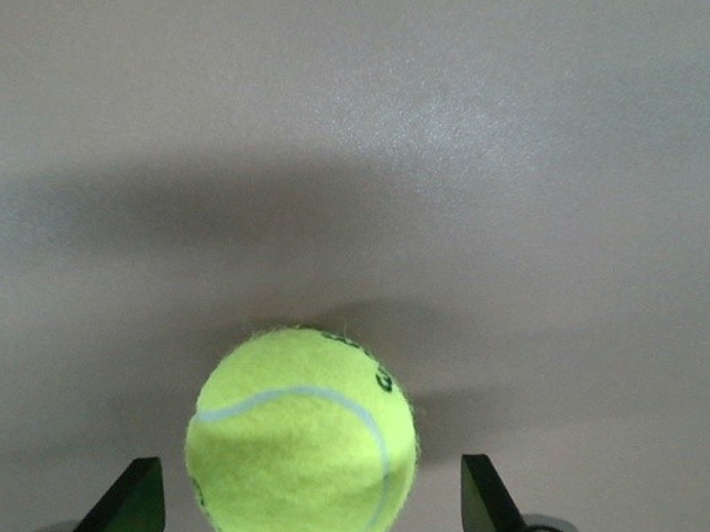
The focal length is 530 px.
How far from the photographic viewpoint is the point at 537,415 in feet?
0.63

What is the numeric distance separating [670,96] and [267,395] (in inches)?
6.33

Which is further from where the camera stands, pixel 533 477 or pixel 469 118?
pixel 533 477

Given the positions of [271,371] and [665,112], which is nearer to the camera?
[271,371]

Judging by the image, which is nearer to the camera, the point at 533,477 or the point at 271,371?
the point at 271,371

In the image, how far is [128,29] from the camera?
6.59 inches

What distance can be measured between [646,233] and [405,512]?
0.13 m

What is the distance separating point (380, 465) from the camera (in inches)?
5.35

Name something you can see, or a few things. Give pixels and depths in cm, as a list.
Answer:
- tennis ball [304, 450]: 13.2 cm

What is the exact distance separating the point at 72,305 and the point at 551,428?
175mm

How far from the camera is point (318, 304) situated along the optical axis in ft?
0.60

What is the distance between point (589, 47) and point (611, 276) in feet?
0.25

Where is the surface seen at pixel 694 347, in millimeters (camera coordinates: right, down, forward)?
(122, 29, 191)

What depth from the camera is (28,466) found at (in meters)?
0.19

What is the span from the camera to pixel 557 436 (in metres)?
0.20

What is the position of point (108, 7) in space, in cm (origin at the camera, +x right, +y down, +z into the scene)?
(-7.8, -8.1, 16.6)

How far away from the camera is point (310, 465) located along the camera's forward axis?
131mm

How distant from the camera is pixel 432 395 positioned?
0.19 meters
